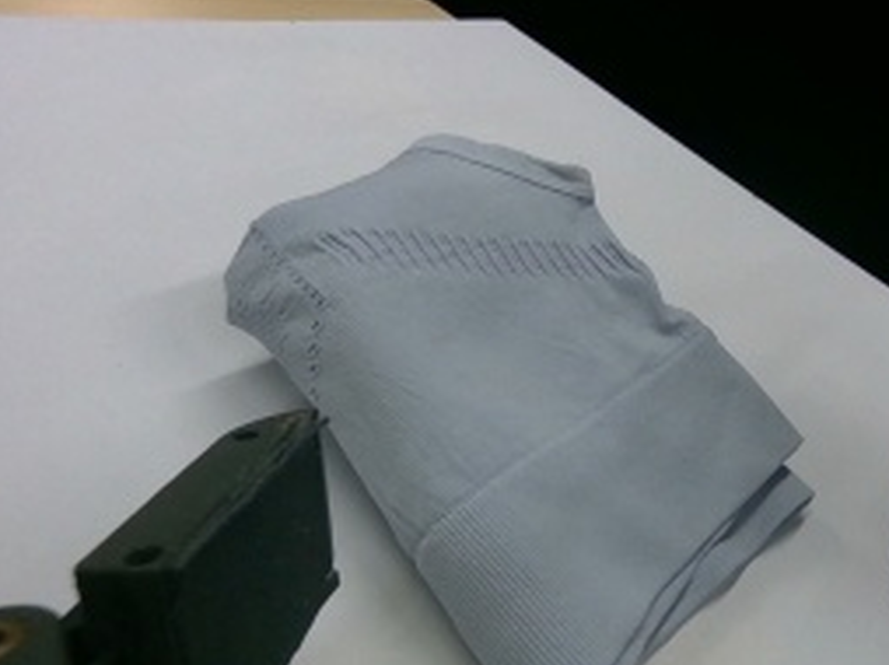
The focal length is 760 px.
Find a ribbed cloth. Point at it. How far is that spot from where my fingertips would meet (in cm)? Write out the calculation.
Where the fingertips would meet: pixel (625, 439), depth ≈ 11.2 cm
Ribbed cloth: pixel (565, 439), depth ≈ 23.0 cm
Ahead = object depth - fingertip depth = 23.0 - 11.2 = 11.8 cm
Right of the fingertips ≈ -0.7 cm
Down from the fingertips ≈ 0.7 cm
Straight-line distance = √(ahead² + right² + down²) = √(11.8² + (-0.7)² + 0.7²) = 11.8 cm
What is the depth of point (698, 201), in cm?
49.6
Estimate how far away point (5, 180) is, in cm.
26.8
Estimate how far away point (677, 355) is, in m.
0.277
